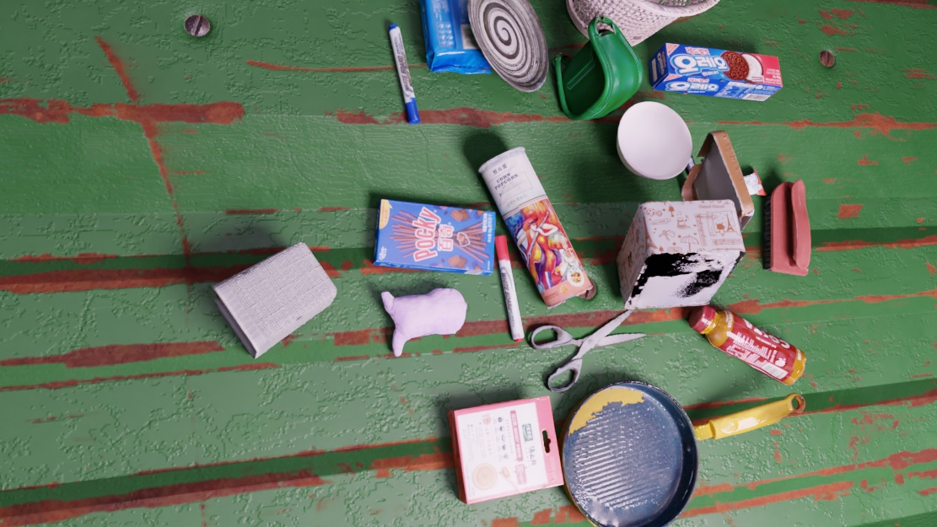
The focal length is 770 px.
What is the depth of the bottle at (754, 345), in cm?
111.7
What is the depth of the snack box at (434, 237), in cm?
102.5
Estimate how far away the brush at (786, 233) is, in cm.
118.4
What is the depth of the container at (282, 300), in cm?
91.6
